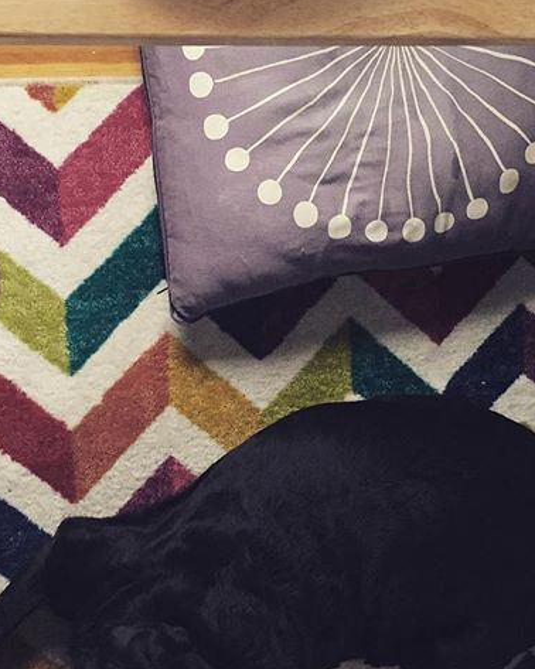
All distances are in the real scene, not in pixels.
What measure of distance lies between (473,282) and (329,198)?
31 centimetres

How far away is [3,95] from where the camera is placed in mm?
1213

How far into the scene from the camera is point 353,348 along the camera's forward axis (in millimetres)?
1288

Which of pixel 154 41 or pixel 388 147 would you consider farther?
pixel 388 147

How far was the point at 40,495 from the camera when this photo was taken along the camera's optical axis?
4.12ft

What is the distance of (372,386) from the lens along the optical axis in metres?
1.30

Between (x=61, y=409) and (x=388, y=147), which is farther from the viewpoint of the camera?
(x=61, y=409)

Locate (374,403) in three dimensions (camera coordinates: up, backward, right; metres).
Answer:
(-0.06, -1.07, 0.10)

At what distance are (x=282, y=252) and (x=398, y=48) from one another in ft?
0.71

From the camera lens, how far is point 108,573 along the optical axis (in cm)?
110

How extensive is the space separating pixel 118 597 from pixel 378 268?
397 mm

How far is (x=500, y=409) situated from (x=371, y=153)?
16.0 inches

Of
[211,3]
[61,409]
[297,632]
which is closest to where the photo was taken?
[211,3]

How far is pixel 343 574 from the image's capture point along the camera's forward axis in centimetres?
103

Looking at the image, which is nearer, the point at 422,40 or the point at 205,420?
the point at 422,40

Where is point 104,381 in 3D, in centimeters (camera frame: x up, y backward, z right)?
(-5, -125, -18)

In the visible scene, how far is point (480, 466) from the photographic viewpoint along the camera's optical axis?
3.41 ft

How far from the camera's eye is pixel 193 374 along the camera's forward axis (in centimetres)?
126

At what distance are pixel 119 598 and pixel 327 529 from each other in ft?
0.66

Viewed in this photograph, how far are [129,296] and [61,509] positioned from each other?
243 millimetres

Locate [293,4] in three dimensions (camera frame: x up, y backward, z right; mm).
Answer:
(196, -670, 15)

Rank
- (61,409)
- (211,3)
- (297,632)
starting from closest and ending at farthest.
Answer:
(211,3)
(297,632)
(61,409)

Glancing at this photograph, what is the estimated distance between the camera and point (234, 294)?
3.71 feet
